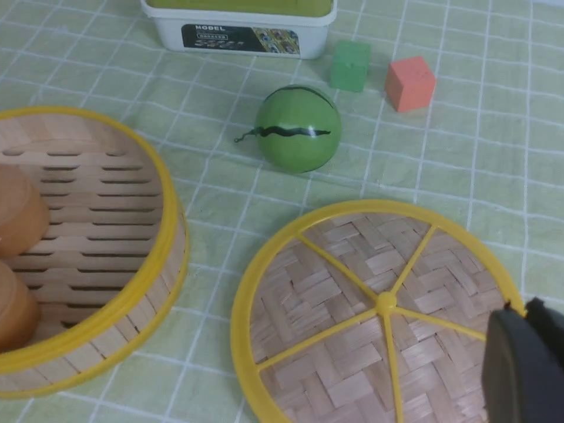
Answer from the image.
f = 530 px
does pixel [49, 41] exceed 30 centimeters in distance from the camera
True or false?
True
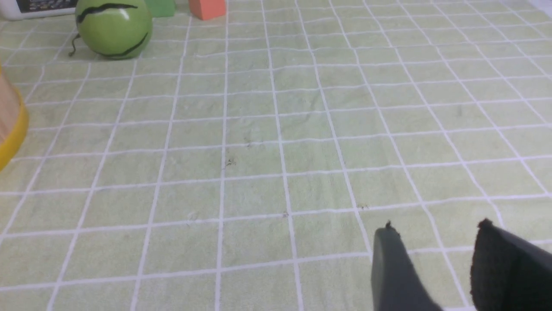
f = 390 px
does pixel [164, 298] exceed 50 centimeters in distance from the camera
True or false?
False
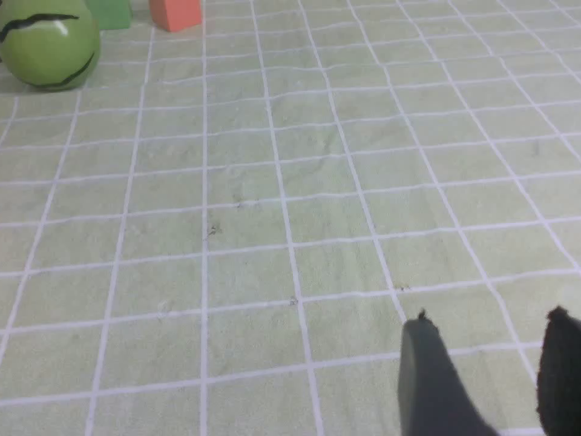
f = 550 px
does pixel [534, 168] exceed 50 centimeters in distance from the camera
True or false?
False
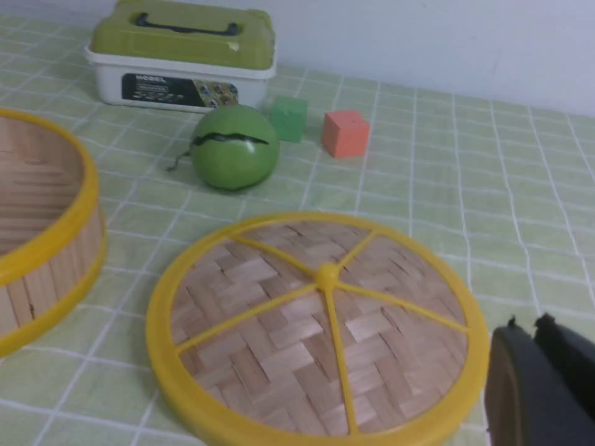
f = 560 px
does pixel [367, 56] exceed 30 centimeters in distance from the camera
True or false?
True
